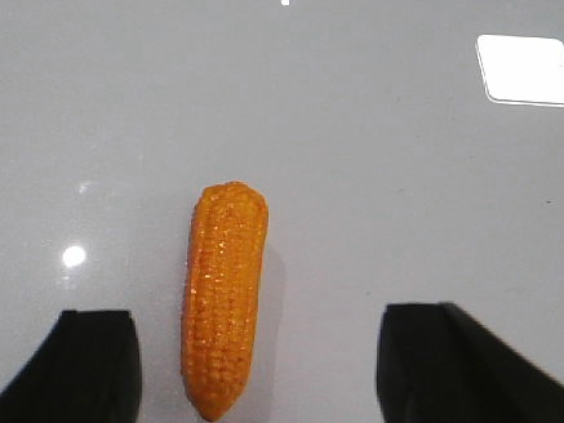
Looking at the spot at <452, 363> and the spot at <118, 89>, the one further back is the spot at <118, 89>.
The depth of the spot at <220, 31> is 525 mm.
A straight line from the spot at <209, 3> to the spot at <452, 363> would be 498 mm long.
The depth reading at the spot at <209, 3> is 546 mm.
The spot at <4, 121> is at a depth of 447 mm.
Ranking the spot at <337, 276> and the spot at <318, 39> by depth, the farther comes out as the spot at <318, 39>.
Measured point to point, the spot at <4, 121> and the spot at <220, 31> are 189 mm apart.
